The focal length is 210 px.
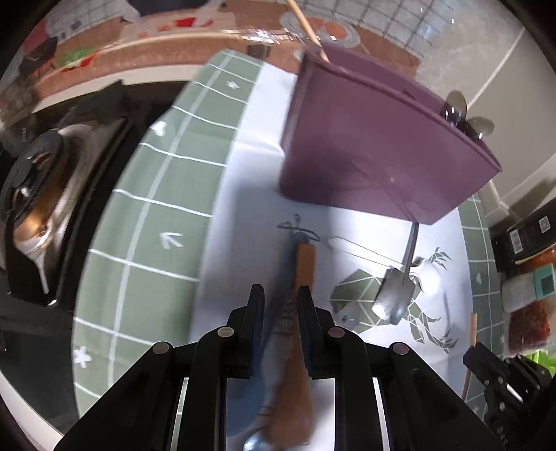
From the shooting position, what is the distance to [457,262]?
0.618 ft

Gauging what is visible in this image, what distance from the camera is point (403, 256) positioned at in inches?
6.76

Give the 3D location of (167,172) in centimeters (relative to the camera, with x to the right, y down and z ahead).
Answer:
(-8.7, -4.8, 14.5)

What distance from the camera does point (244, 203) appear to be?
0.520 feet

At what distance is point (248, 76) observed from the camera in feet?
0.715

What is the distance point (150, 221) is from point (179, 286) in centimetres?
5.0

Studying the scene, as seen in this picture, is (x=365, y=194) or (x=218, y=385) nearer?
(x=218, y=385)

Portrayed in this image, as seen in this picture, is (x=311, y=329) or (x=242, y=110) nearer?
(x=311, y=329)

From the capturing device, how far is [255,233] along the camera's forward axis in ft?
0.497

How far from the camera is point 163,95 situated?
186 mm

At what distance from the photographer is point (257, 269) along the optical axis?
0.464 ft

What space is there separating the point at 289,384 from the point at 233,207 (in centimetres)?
13.0

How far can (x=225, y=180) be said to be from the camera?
0.162 metres

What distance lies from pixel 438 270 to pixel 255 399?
206 mm

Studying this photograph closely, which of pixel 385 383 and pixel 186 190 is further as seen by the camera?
pixel 186 190

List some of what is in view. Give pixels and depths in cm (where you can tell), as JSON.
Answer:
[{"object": "wooden spoon", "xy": [305, 264], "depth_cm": 14.5}, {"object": "gas stove", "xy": [52, 194]}]

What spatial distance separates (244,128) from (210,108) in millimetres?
42

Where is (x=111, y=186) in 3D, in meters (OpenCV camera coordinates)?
(-0.139, -0.040, 0.133)
